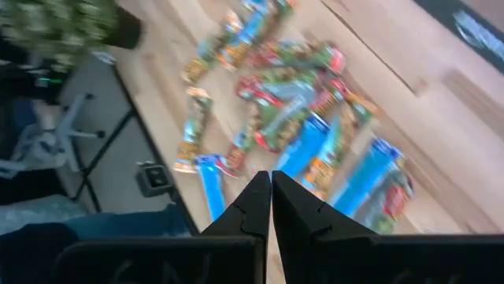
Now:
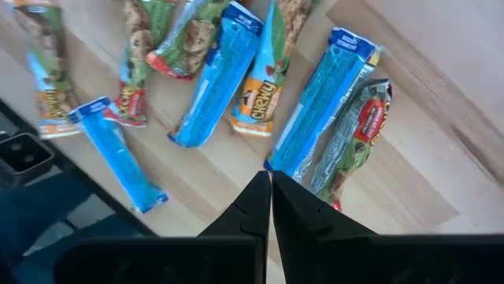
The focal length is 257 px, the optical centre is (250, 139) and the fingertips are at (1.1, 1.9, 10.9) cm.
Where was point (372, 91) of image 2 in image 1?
[395, 180]
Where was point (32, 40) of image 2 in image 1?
[192, 114]
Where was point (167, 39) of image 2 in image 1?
[269, 127]
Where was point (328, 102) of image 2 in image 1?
[365, 183]
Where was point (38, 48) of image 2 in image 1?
[193, 118]
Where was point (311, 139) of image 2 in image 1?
[350, 206]
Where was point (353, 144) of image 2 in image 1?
[381, 217]
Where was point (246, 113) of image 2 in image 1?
[309, 181]
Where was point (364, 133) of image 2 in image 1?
[389, 210]
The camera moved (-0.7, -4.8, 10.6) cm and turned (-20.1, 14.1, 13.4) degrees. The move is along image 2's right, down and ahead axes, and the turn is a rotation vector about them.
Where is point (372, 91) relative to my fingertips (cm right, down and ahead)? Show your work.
In image 1: (395, 180)
Lens distortion: small
Corrected for the turn = (395, 180) rotated by (20.1, -14.1, -13.4) degrees = (318, 64)
Parallax in x = 318 - 372 = -54 px
Pixels from centre = 318 - 250 = 68 px
Depth = (focal length * move right - pixels from centre * move ahead) / parallax = (257 * (-0.7) - 68 * 10.6) / (-54) = (-179.9 - 720.8) / (-54) = -900.7 / (-54) = 16.7 cm
Right of the camera = (x - centre x) * depth / focal length = (372 - 250) * 16.7 / 257 = 7.9 cm
Down from the camera = (y - centre y) * depth / focal length = (91 - 139) * 16.7 / 257 = -3.1 cm
Offset = (right, down, depth) - fingertips = (7.9, -3.1, 16.7) - (1.1, 1.9, 10.9) = (6.8, -5.0, 5.8) cm
Between the fingers? no
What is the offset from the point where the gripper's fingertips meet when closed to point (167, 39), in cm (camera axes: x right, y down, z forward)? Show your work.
In image 1: (269, 127)
Lens distortion: small
Corrected for the turn = (269, 127) rotated by (20.1, -14.1, -13.4) degrees = (189, 34)
Parallax in x = 189 - 167 = 22 px
Pixels from centre = 189 - 250 = -61 px
Depth = (focal length * move right - pixels from centre * move ahead) / parallax = (257 * (-0.7) - (-61) * 10.6) / 22 = (-179.9 - (-646.6)) / 22 = 466.7 / 22 = 21.2 cm
Right of the camera = (x - centre x) * depth / focal length = (167 - 250) * 21.2 / 257 = -6.8 cm
Down from the camera = (y - centre y) * depth / focal length = (39 - 139) * 21.2 / 257 = -8.2 cm
Offset = (right, down, depth) - fingertips = (-6.8, -8.2, 21.2) - (1.1, 1.9, 10.9) = (-7.9, -10.1, 10.3) cm
Between the fingers? no
